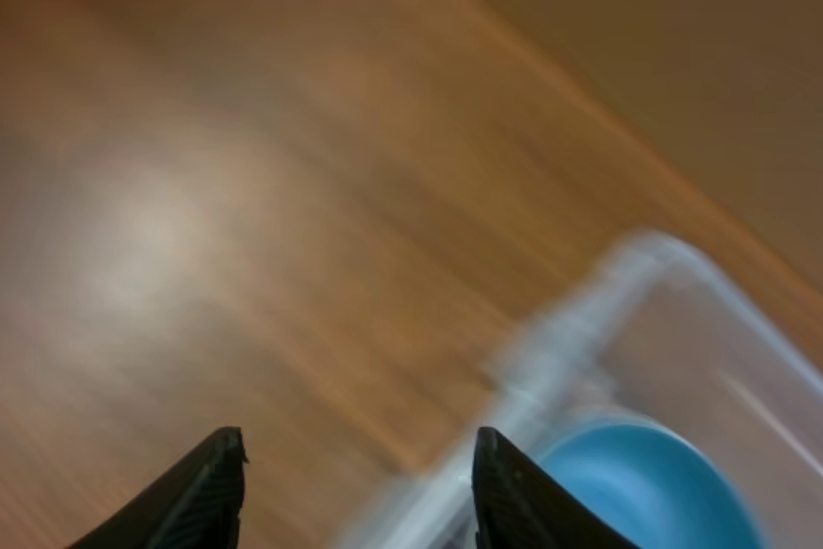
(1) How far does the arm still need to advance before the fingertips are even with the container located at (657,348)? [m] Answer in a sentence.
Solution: Looking down the gripper's axis, the fingertips are behind the container located at (657,348) by 0.268 m.
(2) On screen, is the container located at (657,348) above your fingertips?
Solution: Yes.
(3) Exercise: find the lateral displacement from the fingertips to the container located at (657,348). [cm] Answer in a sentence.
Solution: Lining my fingers up with the container located at (657,348) takes a sideways move of 24.4 cm right.
